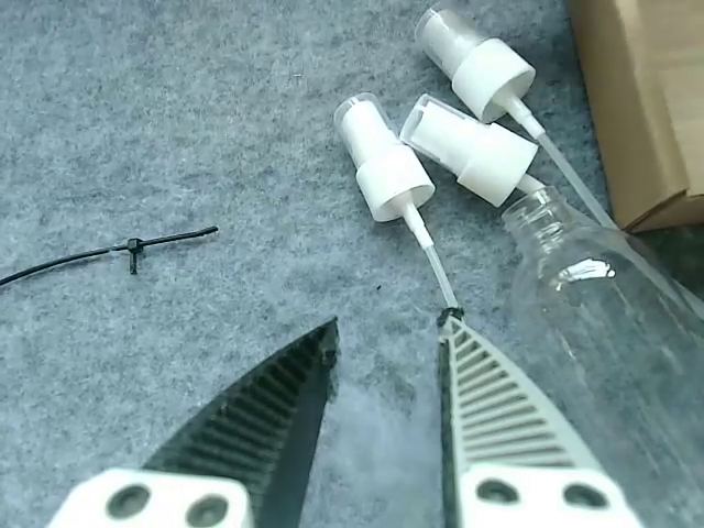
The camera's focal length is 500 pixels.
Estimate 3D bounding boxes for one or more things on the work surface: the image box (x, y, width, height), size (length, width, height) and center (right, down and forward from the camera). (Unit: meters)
white spray nozzle: [334, 94, 101, 128], [0.045, 0.021, 0.020], [0.010, -0.037, 0.175] m

